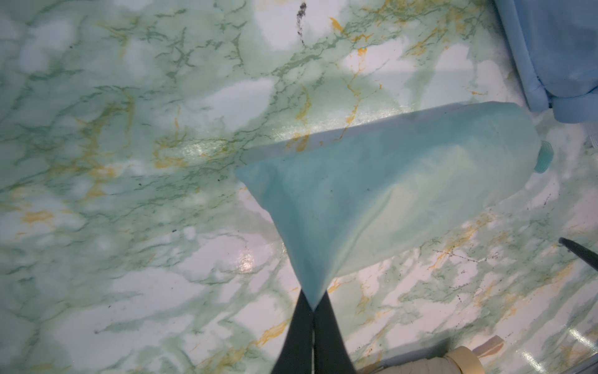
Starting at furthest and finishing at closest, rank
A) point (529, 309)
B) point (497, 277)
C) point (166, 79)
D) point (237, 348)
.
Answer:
point (529, 309)
point (497, 277)
point (237, 348)
point (166, 79)

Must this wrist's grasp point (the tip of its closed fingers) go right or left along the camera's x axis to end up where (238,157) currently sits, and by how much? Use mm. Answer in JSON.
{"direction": "left", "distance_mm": 45}

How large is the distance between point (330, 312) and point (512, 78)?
0.730 ft

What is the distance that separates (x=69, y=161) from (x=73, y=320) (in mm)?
94

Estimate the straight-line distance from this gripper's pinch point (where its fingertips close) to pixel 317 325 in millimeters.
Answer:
23

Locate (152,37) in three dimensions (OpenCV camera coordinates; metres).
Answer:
(-0.082, -0.067, 0.109)

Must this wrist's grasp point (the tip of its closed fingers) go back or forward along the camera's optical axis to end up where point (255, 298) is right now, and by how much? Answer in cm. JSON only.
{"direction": "forward", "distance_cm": 6.1}

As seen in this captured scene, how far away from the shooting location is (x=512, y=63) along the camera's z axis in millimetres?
169

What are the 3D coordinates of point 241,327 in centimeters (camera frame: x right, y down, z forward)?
(-5.1, 10.8, 15.9)

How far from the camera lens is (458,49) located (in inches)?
6.05

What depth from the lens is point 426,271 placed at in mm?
194

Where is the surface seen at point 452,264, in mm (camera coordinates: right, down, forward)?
(137, 79, 200)

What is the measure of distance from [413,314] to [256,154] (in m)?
0.205

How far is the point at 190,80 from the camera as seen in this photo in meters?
0.117

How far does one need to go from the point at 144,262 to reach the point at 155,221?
2.7cm

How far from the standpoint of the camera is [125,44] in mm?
107

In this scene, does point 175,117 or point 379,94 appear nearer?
point 175,117

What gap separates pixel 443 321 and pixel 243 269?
21.2 centimetres

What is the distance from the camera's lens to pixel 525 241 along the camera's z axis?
22.1 centimetres

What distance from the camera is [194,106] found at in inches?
4.73

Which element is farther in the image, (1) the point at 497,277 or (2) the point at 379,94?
(1) the point at 497,277

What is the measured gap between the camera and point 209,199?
13.3cm

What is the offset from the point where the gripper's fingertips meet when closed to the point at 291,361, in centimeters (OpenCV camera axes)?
(-0.5, -0.1, -3.6)

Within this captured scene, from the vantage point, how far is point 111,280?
0.423 feet

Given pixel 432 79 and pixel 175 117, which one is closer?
pixel 175 117

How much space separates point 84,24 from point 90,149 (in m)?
0.057

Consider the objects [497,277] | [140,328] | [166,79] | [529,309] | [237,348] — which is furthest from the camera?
[529,309]
